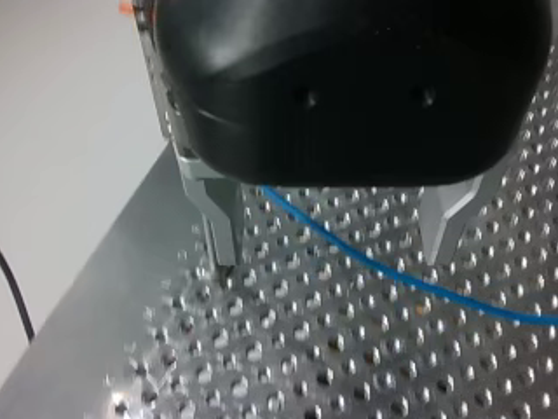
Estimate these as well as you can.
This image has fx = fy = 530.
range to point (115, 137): 1071 millimeters
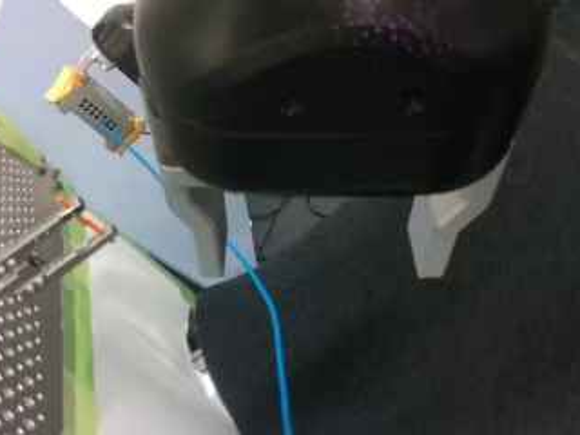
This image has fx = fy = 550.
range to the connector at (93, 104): 399 millimeters
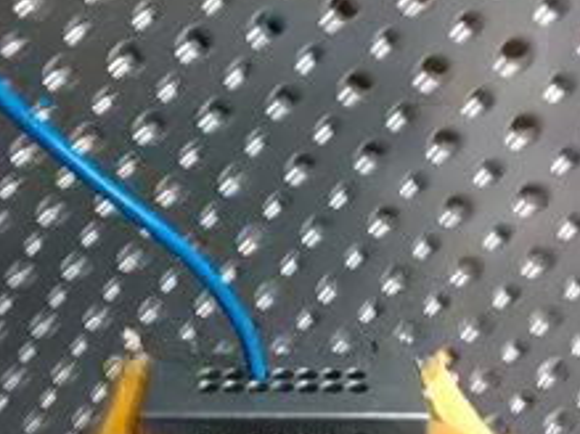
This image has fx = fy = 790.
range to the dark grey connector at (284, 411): 112 millimeters
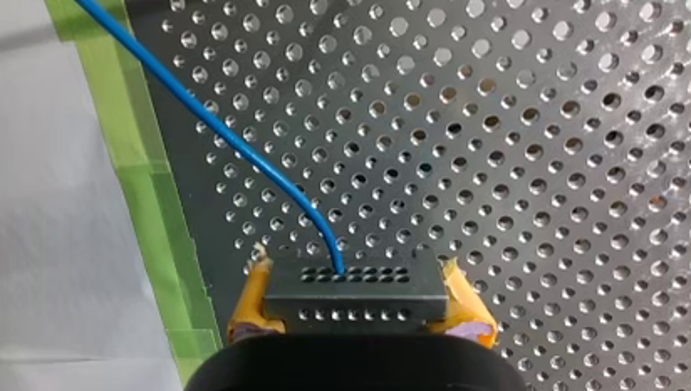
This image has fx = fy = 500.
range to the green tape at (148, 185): 336 millimeters
